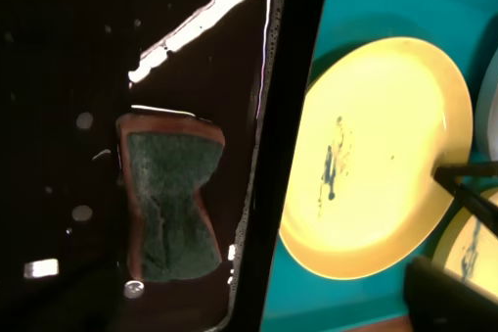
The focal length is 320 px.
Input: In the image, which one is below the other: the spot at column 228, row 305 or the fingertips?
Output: In the image, the spot at column 228, row 305 is below the fingertips.
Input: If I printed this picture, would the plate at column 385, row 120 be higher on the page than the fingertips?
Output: Yes.
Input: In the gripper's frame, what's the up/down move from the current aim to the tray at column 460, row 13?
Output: The up/down move of the end effector in its own frame that lines it up with the tray at column 460, row 13 is 6 cm up.
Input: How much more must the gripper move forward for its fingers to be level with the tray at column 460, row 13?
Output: Projected onto the approach axis, the distance from the fingertips to the tray at column 460, row 13 comes to 21 cm.
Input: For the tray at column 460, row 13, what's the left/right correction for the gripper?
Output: The lateral offset of the tray at column 460, row 13 from the gripper fingertips is 16 cm to the right.
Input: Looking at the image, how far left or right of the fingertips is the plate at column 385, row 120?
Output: Measured left/right from the fingertips, the plate at column 385, row 120 sits 10 cm to the right.
